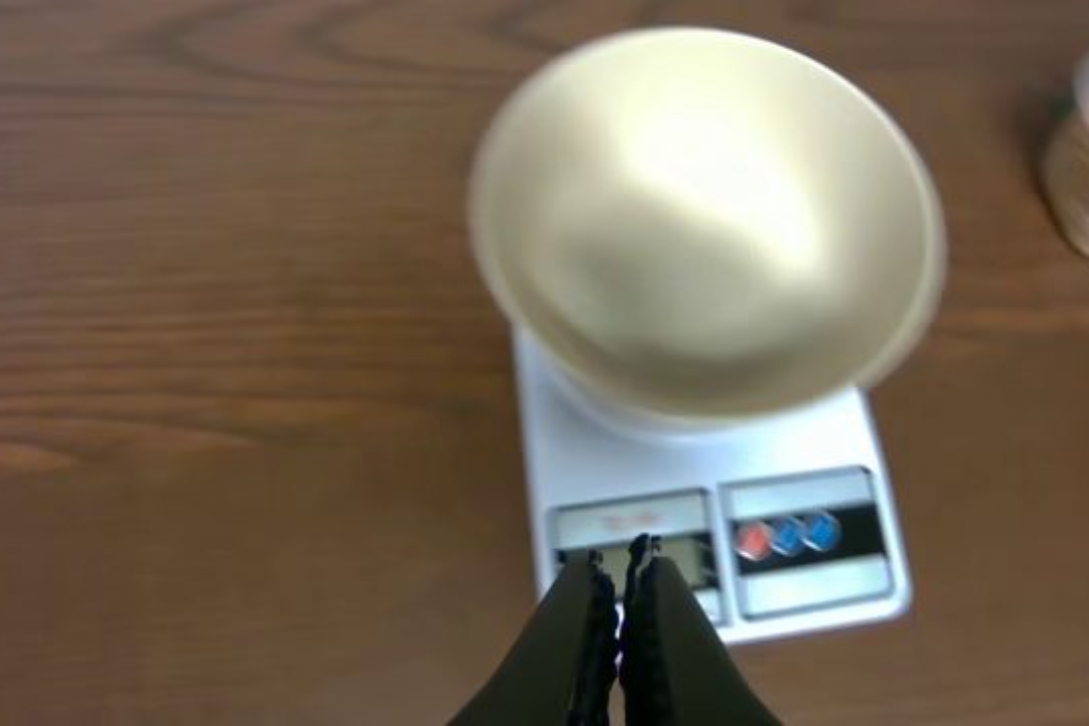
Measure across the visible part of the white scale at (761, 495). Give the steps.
True size ≈ 16.0 cm
Opposite edges: (527, 471), (901, 534)
Size in pixels = √((901 - 527)² + (534 - 471)²) = 379 px
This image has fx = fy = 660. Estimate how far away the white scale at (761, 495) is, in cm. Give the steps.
Depth = focal length · true size / size in pixels = 660 · 16.0 / 379 = 27.9 cm
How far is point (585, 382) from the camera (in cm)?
20.2
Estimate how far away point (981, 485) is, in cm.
30.5
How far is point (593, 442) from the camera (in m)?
0.278
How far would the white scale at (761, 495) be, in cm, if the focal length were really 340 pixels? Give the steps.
Depth = focal length · true size / size in pixels = 340 · 16.0 / 379 = 14.4 cm
